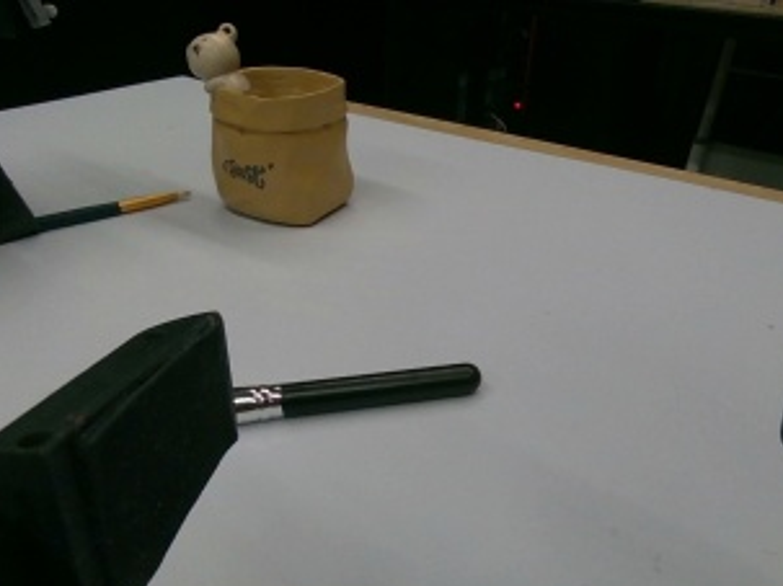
[request] Which object lies further away from the lens, the tan pouch-shaped cup or the black brush?
[reply] tan pouch-shaped cup
[request] What's the length of the vector from the black brush at x=355, y=388 to the tan pouch-shaped cup at x=280, y=143 (centimetres)? Digits only.
[reply] 17.0
[request] Does the tan pouch-shaped cup surpass 5 centimetres in width? Return a boolean.
[reply] true
